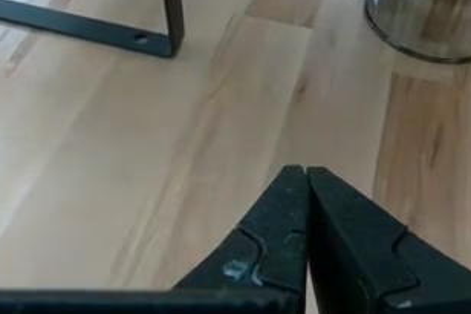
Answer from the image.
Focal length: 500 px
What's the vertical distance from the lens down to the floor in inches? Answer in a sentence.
The camera is 7.1 inches above the floor.

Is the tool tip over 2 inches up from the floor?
yes

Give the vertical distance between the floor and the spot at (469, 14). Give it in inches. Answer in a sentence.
Measured up from the floor, the spot at (469, 14) is at 1.1 inches.

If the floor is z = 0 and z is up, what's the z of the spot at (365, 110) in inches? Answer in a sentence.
Relative to the floor, the height of the spot at (365, 110) is 0.0 inches.

